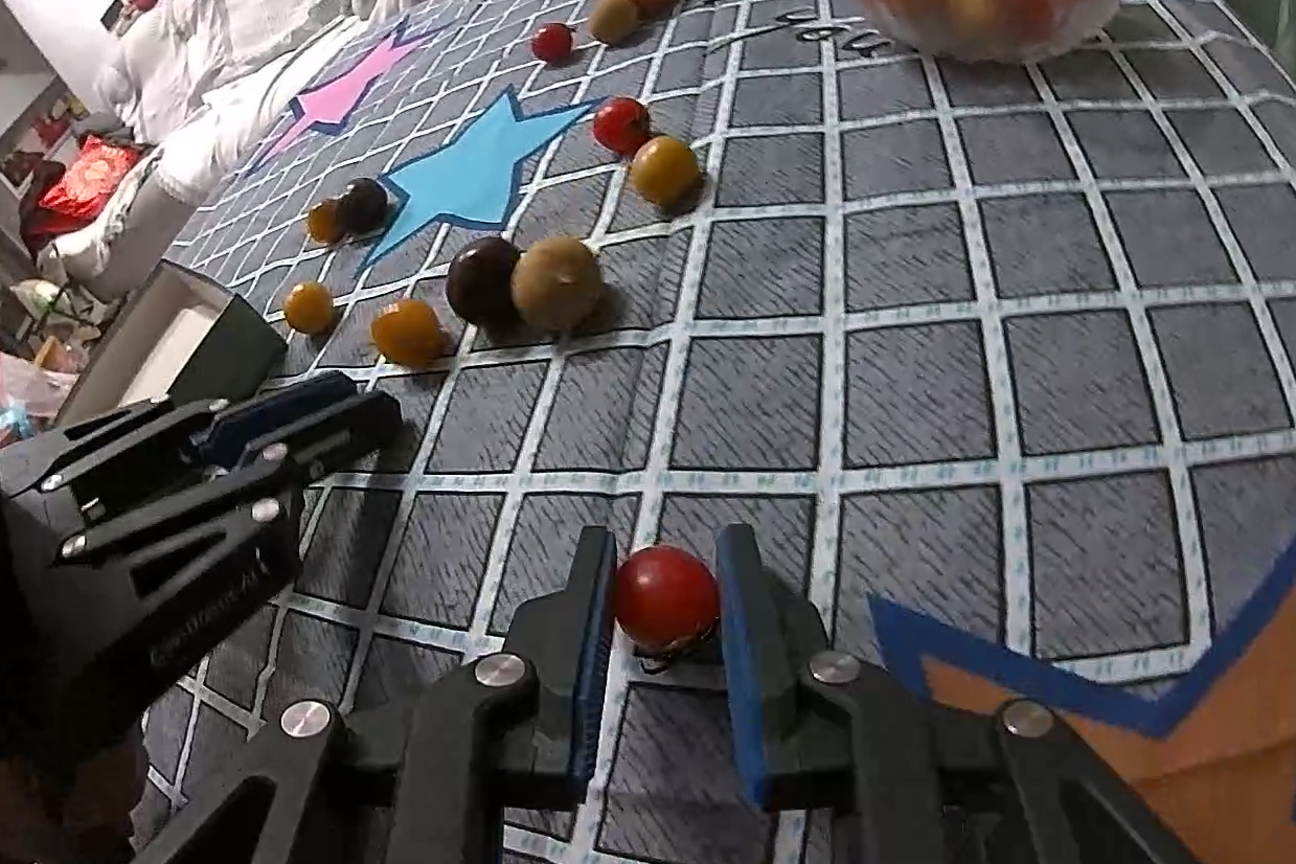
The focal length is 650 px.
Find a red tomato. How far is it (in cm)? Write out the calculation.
Pixel: (665, 591)
Edges: (641, 550), (686, 640)
Size in pixels = sqrt((686 - 641)^2 + (640 - 550)^2) = 101 px
Actual size: about 1.8 cm
Depth = focal length * actual size / size in pixels = 650 * 1.8 / 101 = 11.6 cm
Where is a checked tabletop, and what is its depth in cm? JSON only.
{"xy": [1045, 321], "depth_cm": 13.2}
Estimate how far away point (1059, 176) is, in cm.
15.3
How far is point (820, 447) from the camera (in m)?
0.137
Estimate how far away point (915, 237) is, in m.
0.160
